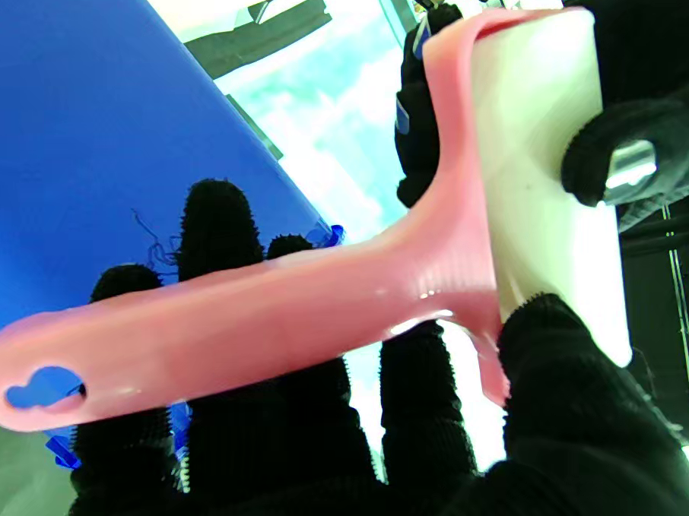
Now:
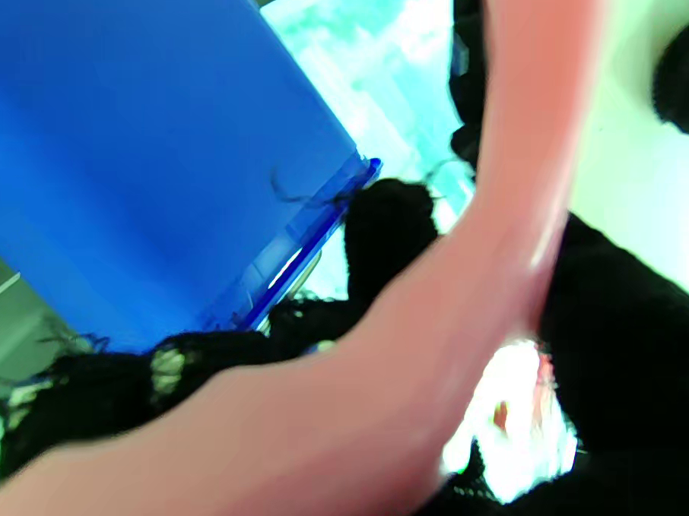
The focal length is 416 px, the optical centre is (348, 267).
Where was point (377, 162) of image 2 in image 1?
[339, 228]
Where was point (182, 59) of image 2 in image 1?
[143, 144]
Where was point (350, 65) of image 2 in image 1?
[312, 126]
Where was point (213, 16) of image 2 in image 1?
[174, 101]
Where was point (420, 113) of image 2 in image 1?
[380, 169]
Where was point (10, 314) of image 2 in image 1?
out of view
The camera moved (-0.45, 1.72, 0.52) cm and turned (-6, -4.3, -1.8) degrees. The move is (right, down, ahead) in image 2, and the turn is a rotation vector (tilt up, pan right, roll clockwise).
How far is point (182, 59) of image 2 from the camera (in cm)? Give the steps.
Match in image 1: (143, 144)
Lens distortion: small
With the camera's turn undone = (143, 144) rotated by (6, 4.3, 1.8) degrees = (178, 94)
Disparity in y = 94 - 59 = 35 px
Pixels from centre = 94 - 267 = -173 px
Depth = (focal length * move down - pixels from centre * move ahead) / disparity = (416 * 1.72 - (-173) * 0.52) / 35 = (715.52 - (-89.96)) / 35 = 805.48 / 35 = 23.0 cm
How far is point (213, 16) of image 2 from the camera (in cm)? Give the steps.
Match in image 1: (174, 101)
Lens distortion: small
With the camera's turn undone = (174, 101) rotated by (6, 4.3, 1.8) degrees = (208, 49)
Disparity in y = 49 - 16 = 33 px
Pixels from centre = 49 - 267 = -218 px
Depth = (focal length * move down - pixels from centre * move ahead) / disparity = (416 * 1.72 - (-218) * 0.52) / 33 = (715.52 - (-113.36)) / 33 = 828.88 / 33 = 25.1 cm
